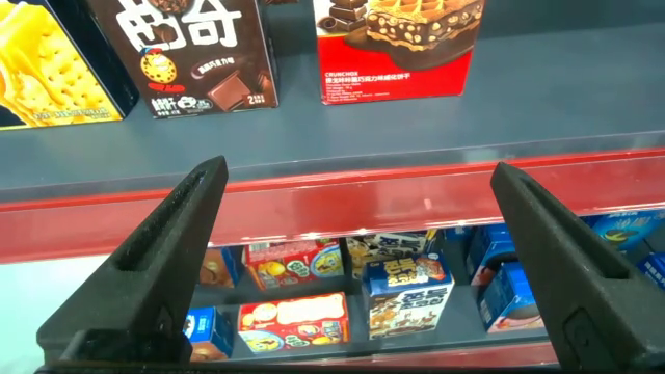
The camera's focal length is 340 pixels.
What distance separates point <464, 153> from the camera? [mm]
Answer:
216 millimeters.
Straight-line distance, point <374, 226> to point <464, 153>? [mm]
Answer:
75 millimeters.
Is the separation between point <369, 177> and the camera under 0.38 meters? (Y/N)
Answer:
Y.
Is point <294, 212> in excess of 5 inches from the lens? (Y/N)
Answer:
Y.
